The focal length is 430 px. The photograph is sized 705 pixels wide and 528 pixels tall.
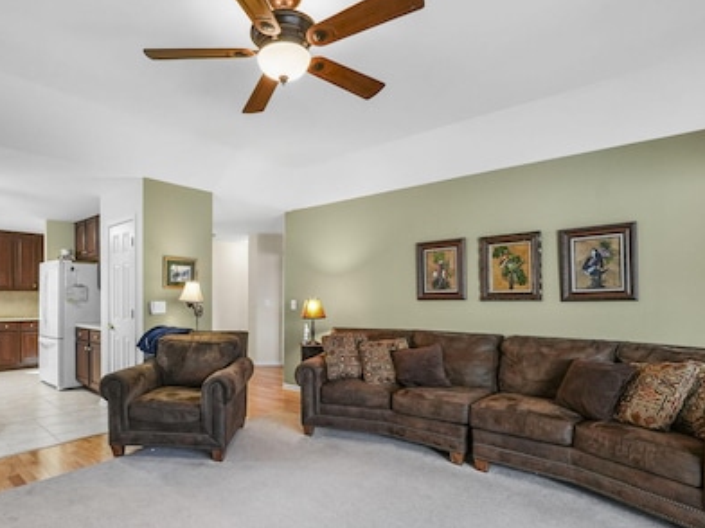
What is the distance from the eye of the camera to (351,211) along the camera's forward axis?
213 inches

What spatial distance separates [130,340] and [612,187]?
15.5ft

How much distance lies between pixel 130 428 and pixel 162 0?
9.36ft

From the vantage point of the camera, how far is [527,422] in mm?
3032

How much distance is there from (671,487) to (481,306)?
2.16m

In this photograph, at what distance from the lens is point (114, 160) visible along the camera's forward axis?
13.0ft

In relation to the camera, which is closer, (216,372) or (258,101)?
(258,101)

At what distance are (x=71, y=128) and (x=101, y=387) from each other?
2203 millimetres

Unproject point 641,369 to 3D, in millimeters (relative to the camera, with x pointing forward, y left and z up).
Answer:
(3090, -1826, -716)

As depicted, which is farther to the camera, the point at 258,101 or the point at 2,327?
the point at 2,327

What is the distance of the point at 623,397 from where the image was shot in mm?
3004

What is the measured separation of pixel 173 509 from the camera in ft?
7.33

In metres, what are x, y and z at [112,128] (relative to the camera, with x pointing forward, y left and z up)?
(3.60, 2.14, 1.19)

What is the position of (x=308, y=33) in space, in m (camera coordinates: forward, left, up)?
(2.10, 0.23, 1.06)

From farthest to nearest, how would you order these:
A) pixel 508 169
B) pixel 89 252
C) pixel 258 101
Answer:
pixel 89 252
pixel 508 169
pixel 258 101

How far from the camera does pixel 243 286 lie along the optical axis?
342 inches

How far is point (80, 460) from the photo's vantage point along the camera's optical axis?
2.84 metres

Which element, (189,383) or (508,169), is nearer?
(189,383)

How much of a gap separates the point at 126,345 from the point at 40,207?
266 cm

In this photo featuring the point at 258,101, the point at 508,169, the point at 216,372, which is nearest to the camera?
the point at 258,101

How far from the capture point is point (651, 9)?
2928 mm

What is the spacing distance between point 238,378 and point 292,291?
259cm

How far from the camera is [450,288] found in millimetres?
4623
